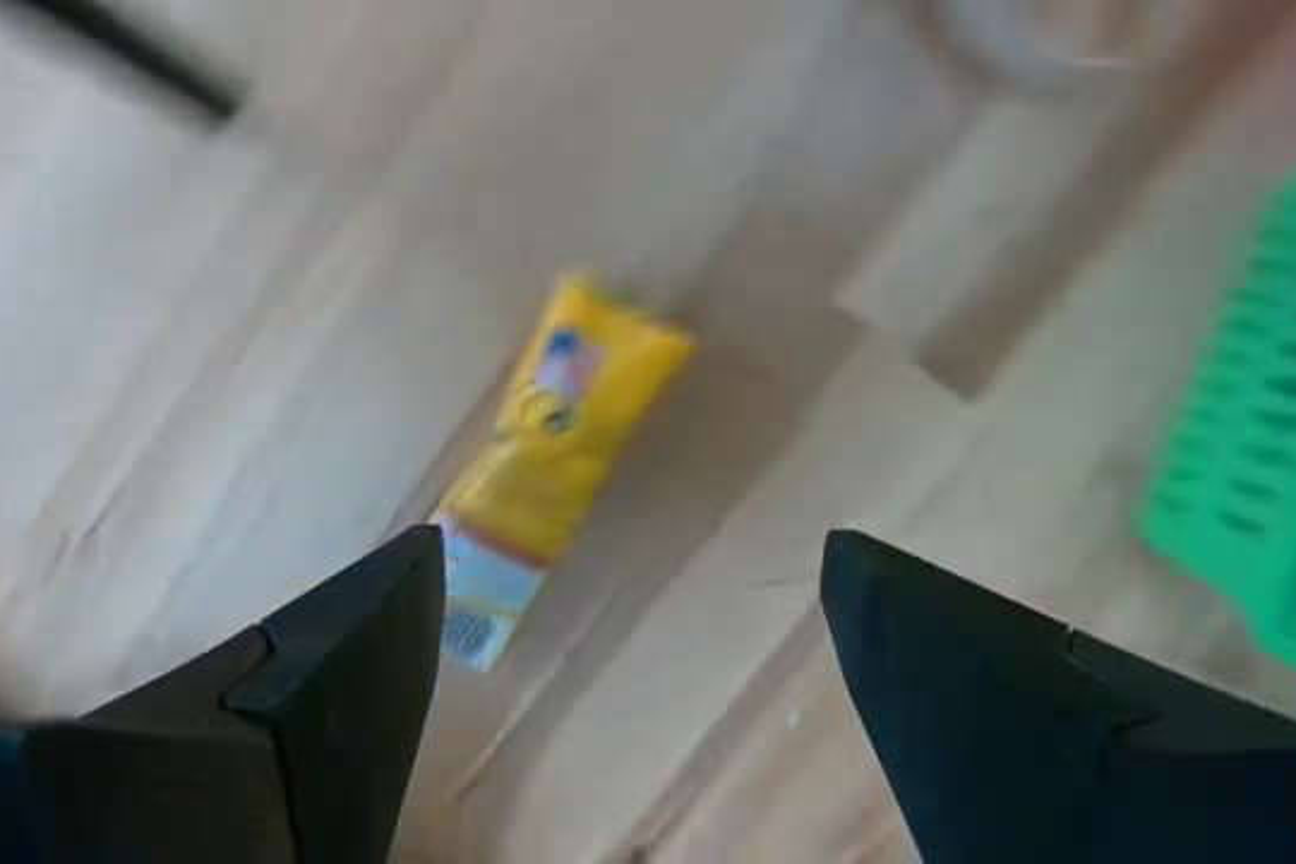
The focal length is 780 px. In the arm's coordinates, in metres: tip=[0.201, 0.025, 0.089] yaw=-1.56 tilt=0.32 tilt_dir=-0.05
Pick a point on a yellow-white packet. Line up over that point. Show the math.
Yellow-white packet: pixel (553, 457)
Going straight down, the gripper lands at: (594, 504)
Offset right in the picture: about -0.011 m
Offset up in the picture: about 0.013 m
Picture right, in the arm's axes = (cos(yaw), sin(yaw)) = (cos(-1.56), sin(-1.56)) = (0.011, -1.000)
Picture up, in the arm's axes = (-sin(yaw), cos(yaw)) = (1.000, 0.011)
Move = offset right * picture right + offset up * picture up = -0.011 * (0.011, -1.000) + 0.013 * (1.000, 0.011) = (0.013, 0.011) m
New position = tip + move = (0.201, 0.025) + (0.013, 0.011) = (0.214, 0.036) m
Length of the move = sqrt(0.013^2 + 0.011^2) = 0.017 m
Lined up to begin with (within 0.02 m)? 0.017 < 0.02, so yes
